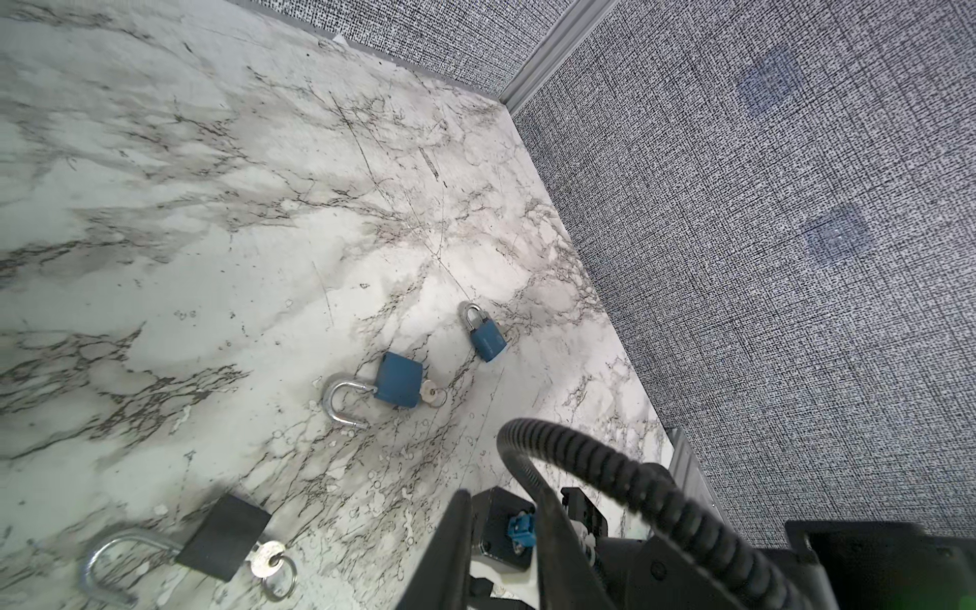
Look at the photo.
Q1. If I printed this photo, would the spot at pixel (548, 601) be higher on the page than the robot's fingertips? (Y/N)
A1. N.

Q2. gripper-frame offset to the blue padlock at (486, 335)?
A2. Move the gripper 1.4 centimetres to the left, 10.2 centimetres down and 26.3 centimetres forward.

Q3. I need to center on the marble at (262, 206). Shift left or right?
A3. It's left for the marble at (262, 206).

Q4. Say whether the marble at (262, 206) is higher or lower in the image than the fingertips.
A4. The marble at (262, 206) is higher in the image.

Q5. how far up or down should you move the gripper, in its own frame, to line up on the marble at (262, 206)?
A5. The up/down move of the end effector in its own frame that lines it up with the marble at (262, 206) is 3.7 centimetres up.

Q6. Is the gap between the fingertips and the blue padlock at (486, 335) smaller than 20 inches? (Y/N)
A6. Y.

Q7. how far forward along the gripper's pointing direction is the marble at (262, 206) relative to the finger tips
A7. The marble at (262, 206) is 21.9 centimetres ahead.

